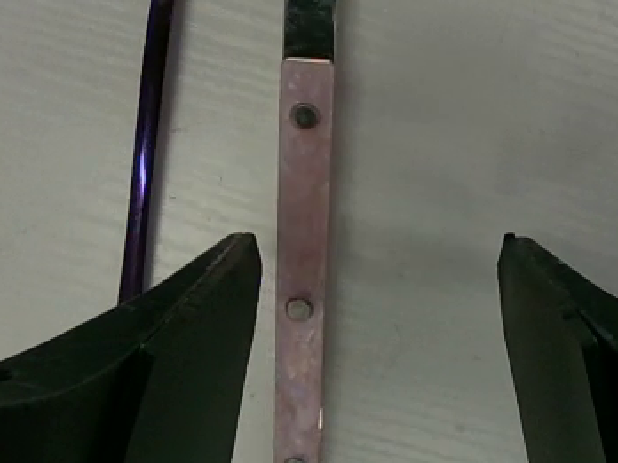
Could you check which is nearer to the camera, the spot at column 269, row 309 or the spot at column 151, row 460?
Answer: spot at column 151, row 460
Find the real distance, not the image one, between the spot at column 192, row 7 and the spot at column 109, row 156. Give it in centimeters. Roughly is fine. Digits only.
Answer: 4
Tell me which of the spot at column 192, row 7 and the spot at column 366, row 426 is more distant from the lens.
Answer: spot at column 366, row 426
how far away is the spot at column 109, row 156 from the camera in this shot
Give it in centimeters. Roughly is fine. Digits only.
Answer: 17
Camera distance of the spot at column 380, row 313? Give it in centimeters. Roughly is fine. Digits only.
Answer: 17
The spot at column 151, row 460 and the spot at column 366, row 426: distance? Give it in centimeters. Roughly is fine. Digits only.
Answer: 10
